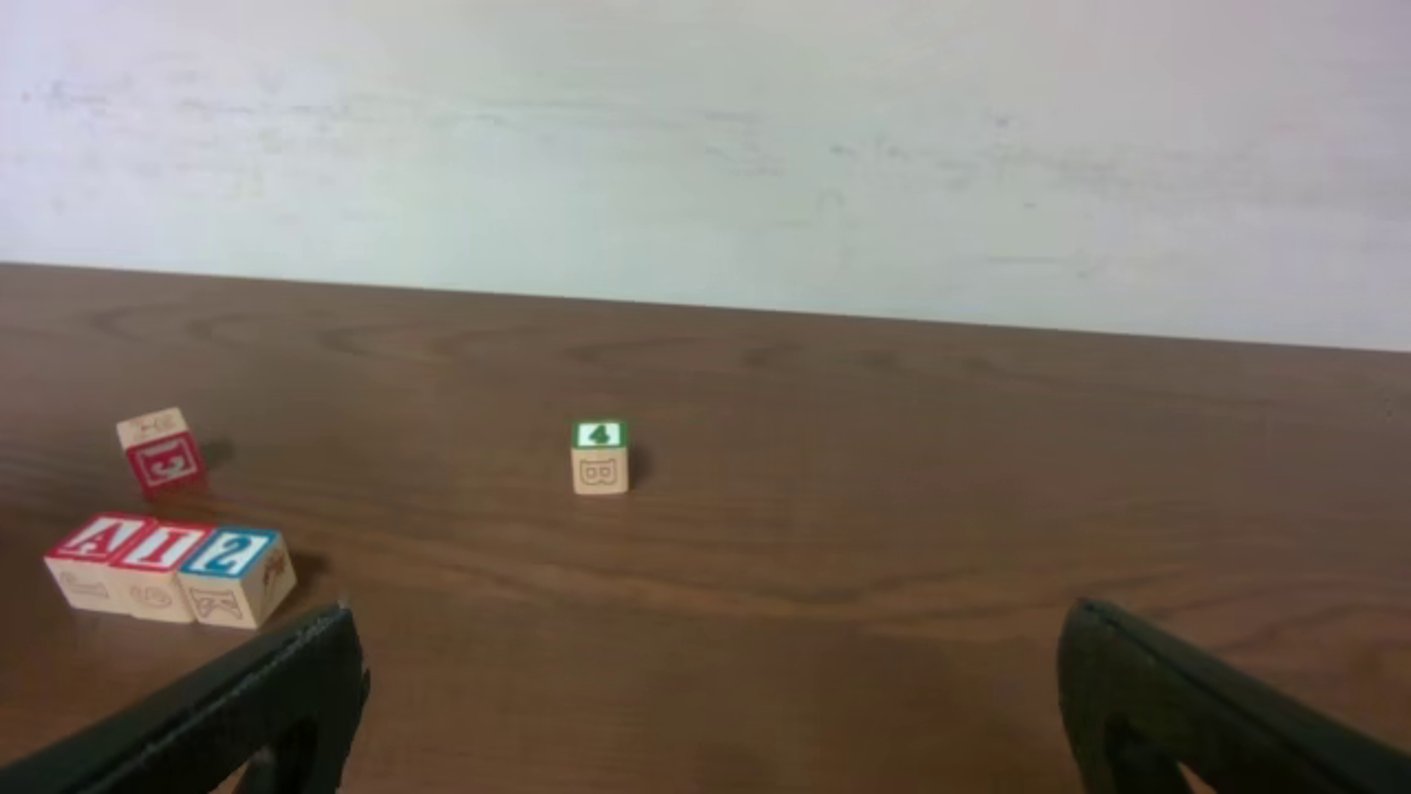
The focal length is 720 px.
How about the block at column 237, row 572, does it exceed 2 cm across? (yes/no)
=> yes
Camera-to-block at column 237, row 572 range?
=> approx. 29 cm
